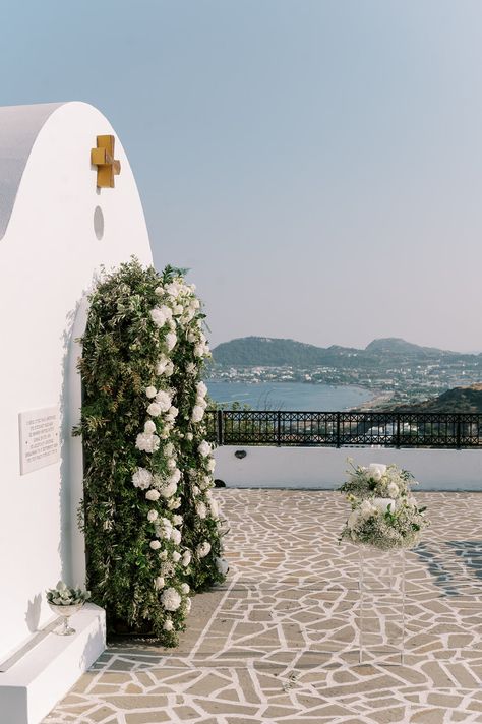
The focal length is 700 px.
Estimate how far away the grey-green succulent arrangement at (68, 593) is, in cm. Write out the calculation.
Edges: (47, 590), (85, 602)
True span ≈ 34.0 cm
Span in pixels = √((85 - 47)² + (602 - 590)²) = 40 px
Depth = focal length · true span / span in pixels = 700 · 34.0 / 40 = 595.0 cm
